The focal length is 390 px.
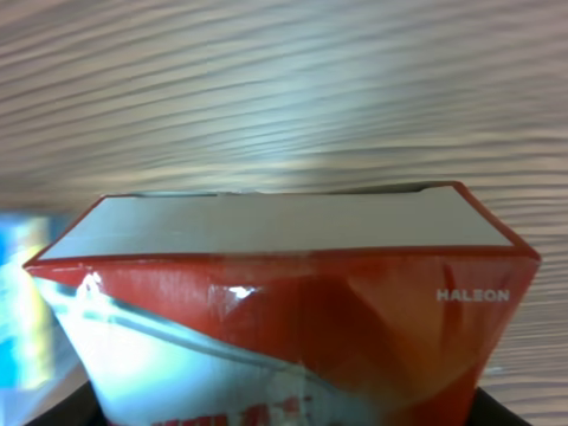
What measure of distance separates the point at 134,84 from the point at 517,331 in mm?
296

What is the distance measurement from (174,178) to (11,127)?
11.9 cm

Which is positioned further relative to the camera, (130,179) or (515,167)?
(130,179)

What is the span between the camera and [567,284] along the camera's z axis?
9.54 inches

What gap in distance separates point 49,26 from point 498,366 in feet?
1.210

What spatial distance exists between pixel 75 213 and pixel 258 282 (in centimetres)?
25.3

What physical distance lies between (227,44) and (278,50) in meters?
0.032

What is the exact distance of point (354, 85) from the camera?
0.233 meters

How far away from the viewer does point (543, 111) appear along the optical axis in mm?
226

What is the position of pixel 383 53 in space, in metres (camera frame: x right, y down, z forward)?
(0.060, -0.095, 0.229)

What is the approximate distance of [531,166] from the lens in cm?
23.2

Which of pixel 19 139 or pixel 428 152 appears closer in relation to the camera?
pixel 428 152

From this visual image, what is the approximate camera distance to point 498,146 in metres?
0.232

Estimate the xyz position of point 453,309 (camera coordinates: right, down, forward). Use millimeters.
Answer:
(24, 14, 54)

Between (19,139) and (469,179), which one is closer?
(469,179)

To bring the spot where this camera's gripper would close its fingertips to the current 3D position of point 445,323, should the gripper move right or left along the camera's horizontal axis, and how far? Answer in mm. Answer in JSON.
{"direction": "right", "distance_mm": 24}

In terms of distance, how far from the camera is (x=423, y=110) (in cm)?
23.2

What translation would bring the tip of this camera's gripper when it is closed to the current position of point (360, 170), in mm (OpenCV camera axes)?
(49, -61, 147)

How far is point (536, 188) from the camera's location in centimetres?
23.4

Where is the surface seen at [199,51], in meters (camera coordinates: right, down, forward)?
(-0.053, -0.101, 0.238)

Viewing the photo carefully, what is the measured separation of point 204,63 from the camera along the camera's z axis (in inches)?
9.39

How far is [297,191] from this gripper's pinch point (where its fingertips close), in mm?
159

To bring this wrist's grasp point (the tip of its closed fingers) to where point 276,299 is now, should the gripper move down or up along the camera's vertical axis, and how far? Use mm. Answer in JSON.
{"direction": "up", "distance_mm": 22}

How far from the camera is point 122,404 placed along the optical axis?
0.194 ft

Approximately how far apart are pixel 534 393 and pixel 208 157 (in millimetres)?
267
